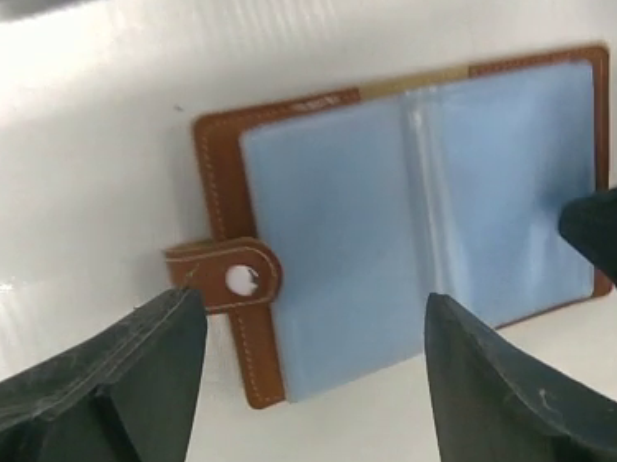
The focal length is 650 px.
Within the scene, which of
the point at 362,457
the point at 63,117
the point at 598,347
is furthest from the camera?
the point at 598,347

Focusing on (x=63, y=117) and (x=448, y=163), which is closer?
(x=63, y=117)

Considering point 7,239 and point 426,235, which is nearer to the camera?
point 7,239

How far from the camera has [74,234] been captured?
20.5 cm

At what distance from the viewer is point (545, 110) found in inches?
9.12

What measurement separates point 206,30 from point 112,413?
14.3 cm

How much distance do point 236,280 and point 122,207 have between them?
0.043m

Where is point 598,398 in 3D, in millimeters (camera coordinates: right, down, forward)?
(39, 22, 84)

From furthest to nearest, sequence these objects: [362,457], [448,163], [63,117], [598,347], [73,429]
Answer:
[598,347]
[362,457]
[448,163]
[63,117]
[73,429]

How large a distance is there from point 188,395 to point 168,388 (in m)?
0.016

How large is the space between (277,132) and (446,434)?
0.117 metres

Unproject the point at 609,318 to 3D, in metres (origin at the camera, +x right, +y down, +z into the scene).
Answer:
(0.131, 0.038, 0.274)

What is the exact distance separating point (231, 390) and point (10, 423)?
0.540 feet

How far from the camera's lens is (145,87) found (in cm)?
20.2

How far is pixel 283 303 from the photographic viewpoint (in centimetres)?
21.7

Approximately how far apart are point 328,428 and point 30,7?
17.6cm

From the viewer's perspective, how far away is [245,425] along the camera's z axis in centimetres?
23.7

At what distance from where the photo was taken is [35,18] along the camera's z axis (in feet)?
0.620

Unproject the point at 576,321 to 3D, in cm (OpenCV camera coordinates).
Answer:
(11.4, 3.8, 26.9)

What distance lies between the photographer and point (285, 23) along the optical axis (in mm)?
209

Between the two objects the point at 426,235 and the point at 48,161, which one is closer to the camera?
the point at 48,161

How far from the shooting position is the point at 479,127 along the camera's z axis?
0.739ft

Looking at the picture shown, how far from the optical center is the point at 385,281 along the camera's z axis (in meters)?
0.230
